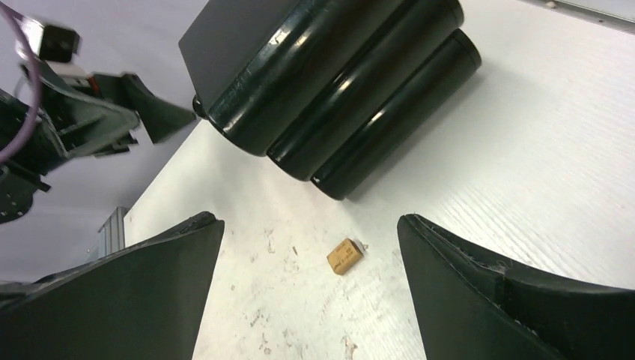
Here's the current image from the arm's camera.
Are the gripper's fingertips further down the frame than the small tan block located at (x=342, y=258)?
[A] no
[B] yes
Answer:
[A] no
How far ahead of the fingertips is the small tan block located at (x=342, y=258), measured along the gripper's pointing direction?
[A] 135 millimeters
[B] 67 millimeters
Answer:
[B] 67 millimeters
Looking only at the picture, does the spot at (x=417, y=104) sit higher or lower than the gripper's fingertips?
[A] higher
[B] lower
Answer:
[A] higher
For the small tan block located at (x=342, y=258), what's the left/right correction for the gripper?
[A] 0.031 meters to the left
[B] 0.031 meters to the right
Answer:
[B] 0.031 meters to the right
